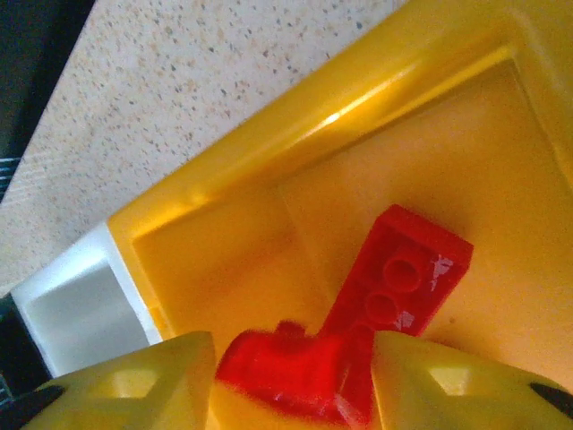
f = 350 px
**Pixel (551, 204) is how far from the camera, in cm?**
Approximately 10.9 cm.

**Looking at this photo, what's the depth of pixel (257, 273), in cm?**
Its depth is about 13.5 cm.

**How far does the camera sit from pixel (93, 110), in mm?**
Pixel (93, 110) sits about 227 mm away.

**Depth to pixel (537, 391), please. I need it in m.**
Depth: 0.060 m.

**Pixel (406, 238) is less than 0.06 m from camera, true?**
no

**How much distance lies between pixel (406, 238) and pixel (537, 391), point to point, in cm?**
About 5.5 cm apart.

